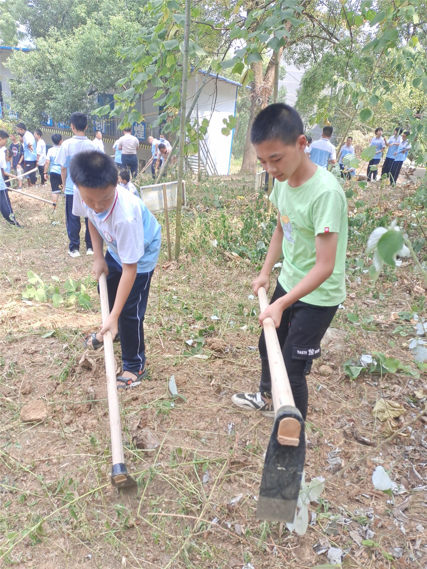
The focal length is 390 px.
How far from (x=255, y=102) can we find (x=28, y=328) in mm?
6574

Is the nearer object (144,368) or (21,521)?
(21,521)

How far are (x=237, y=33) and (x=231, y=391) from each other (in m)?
2.65

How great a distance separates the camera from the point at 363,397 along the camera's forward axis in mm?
2572

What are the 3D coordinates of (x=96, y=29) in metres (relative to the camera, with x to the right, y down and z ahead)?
(-3.97, -8.66, 13.37)

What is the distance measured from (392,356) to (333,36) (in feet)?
15.0

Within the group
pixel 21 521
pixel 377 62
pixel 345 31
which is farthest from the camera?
pixel 345 31

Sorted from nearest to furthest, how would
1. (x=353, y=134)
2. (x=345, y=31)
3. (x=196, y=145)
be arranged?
(x=196, y=145)
(x=345, y=31)
(x=353, y=134)

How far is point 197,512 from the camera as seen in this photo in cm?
176

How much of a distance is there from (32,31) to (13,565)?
24.7m

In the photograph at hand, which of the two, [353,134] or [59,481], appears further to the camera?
[353,134]

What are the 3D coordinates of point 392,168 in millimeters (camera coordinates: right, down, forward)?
(4418, -2853, 9727)

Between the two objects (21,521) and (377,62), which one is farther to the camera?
(377,62)

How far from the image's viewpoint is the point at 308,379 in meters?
2.69

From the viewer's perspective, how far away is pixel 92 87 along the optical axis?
1473cm

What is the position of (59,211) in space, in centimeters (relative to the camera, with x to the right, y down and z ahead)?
(-289, -138, 741)

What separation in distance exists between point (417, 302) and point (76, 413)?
3.07m

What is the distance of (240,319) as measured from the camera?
11.1 ft

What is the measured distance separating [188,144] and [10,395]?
2983 millimetres

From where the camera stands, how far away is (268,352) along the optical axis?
140 cm

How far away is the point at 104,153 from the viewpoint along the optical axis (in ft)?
6.82

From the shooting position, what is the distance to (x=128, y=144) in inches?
339

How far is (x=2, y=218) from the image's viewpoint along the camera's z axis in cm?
707
